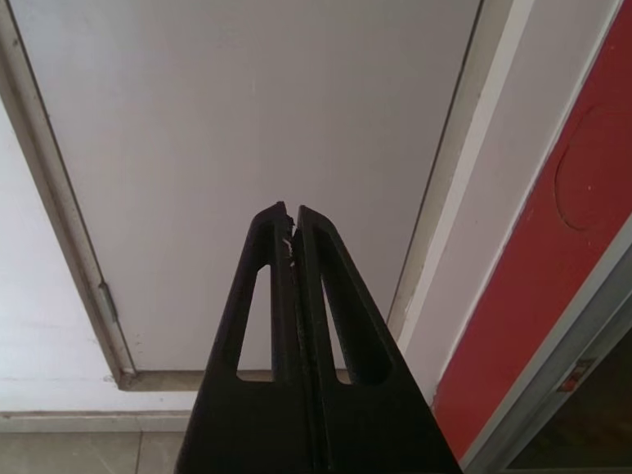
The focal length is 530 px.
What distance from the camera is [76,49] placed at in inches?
20.37

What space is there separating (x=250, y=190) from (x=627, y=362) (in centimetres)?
49.7

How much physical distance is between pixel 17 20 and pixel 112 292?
42.2cm

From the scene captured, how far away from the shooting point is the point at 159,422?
1001mm

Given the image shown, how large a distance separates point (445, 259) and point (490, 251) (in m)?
0.058

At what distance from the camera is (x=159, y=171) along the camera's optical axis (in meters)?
0.636

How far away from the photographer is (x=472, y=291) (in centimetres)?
81.3

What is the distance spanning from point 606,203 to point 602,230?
2.7 centimetres

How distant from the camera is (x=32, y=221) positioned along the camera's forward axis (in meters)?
0.633

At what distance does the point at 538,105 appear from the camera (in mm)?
603

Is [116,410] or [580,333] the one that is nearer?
[580,333]

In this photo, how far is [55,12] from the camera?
0.489m

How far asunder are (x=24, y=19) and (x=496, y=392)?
73.7 cm

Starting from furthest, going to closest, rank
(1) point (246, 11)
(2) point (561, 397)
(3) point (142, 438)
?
(3) point (142, 438), (2) point (561, 397), (1) point (246, 11)

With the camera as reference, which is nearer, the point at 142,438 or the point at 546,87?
the point at 546,87

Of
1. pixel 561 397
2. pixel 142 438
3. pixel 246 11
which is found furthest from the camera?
pixel 142 438

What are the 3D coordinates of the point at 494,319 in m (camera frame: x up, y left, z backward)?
(-0.115, -0.242, -0.776)

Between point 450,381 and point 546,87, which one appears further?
point 450,381

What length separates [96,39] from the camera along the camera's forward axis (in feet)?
1.686

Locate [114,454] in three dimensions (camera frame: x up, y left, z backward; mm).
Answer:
(-417, 386, -963)

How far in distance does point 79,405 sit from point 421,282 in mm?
677

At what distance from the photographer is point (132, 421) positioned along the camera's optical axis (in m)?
0.988

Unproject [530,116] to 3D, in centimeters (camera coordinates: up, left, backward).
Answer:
(13.0, -22.6, -61.2)
